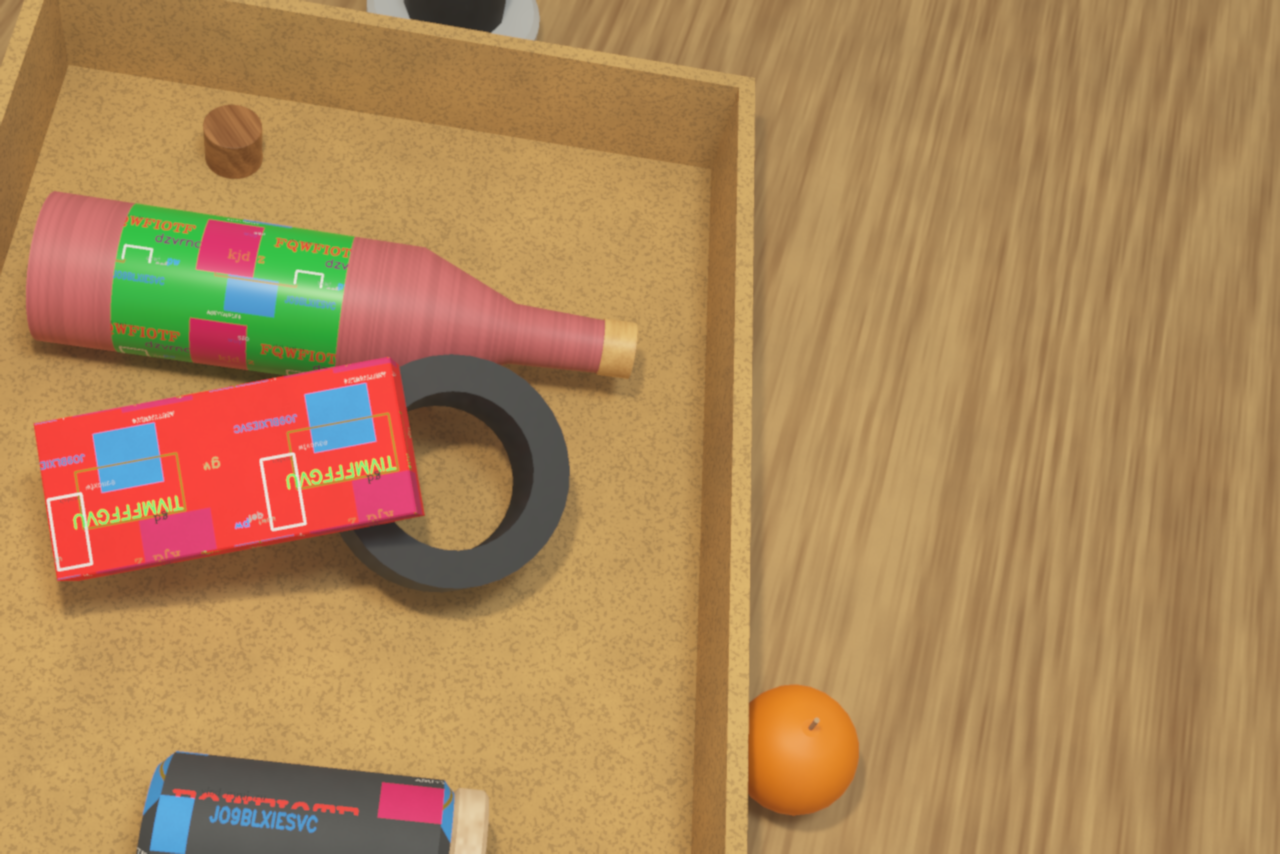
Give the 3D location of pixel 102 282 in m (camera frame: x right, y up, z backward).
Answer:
(-0.261, 0.070, -0.778)

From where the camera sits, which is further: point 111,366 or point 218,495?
point 111,366

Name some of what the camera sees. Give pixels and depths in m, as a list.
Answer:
- box (228, 469): 0.717 m

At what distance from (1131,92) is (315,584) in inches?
25.74

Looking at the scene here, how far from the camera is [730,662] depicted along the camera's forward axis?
72.9cm

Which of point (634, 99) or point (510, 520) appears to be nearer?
point (510, 520)

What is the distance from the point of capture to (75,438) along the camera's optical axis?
71.9 cm

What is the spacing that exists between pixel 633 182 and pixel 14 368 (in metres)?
0.37

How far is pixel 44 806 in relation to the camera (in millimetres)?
710

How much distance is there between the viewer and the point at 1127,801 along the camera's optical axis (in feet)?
2.67

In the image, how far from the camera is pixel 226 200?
899 mm

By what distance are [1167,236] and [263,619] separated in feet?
2.02

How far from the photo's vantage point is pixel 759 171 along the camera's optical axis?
98.9 centimetres

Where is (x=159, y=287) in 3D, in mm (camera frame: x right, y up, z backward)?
(-234, 68, -781)

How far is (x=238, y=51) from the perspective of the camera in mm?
913

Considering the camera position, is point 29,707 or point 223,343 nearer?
point 29,707

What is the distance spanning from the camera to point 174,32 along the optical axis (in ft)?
2.96

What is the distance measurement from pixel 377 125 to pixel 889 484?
366mm
